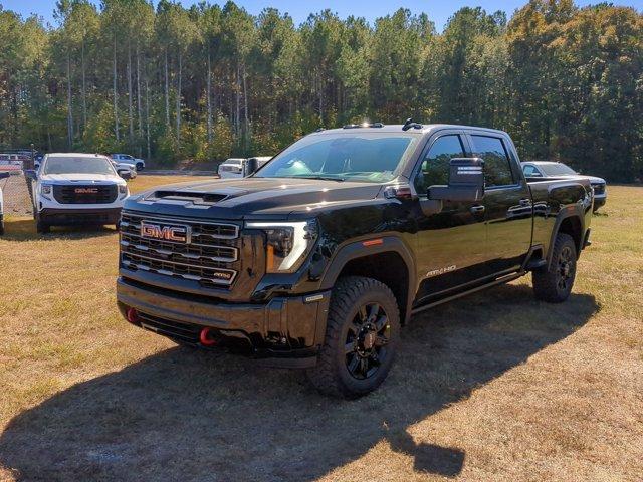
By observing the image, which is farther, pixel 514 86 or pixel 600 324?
pixel 514 86

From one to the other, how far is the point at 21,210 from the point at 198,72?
48.7m

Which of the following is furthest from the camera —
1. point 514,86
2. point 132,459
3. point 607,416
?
point 514,86

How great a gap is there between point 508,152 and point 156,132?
57949 mm

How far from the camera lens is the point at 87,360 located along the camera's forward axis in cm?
469

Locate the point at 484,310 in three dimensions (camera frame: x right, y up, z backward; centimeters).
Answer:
(183, -78, -639)

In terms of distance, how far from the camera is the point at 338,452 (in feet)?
10.9

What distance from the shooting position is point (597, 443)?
3.45 metres

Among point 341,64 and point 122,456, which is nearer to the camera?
point 122,456

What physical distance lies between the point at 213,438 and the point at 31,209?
14.7m

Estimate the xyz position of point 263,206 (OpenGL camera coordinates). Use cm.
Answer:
(-36, 21, -350)

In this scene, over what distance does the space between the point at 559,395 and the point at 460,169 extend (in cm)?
179

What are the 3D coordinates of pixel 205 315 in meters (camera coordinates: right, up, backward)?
(-0.71, -0.46, -3.50)

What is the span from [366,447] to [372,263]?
132 cm

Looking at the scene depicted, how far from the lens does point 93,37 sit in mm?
55219

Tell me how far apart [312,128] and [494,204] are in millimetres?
53811

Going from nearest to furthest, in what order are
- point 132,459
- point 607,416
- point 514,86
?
point 132,459, point 607,416, point 514,86

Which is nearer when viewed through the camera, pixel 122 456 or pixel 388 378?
pixel 122 456

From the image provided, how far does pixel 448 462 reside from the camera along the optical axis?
10.6 feet

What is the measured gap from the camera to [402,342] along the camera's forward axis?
17.2ft

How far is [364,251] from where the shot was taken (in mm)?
3795

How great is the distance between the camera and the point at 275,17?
58.0 m

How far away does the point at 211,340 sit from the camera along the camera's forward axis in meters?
3.59
